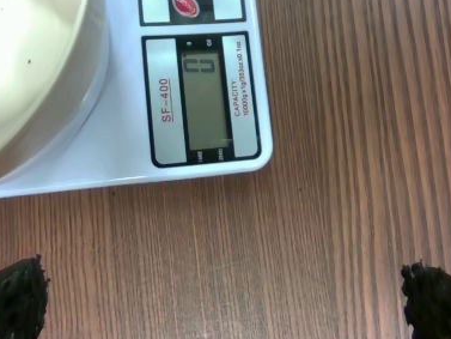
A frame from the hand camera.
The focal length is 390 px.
The side-to-side move that centers the gripper on the scale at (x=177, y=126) is 2.9 cm left.
The fingertips would draw even with the scale after a forward move of 11.2 cm.
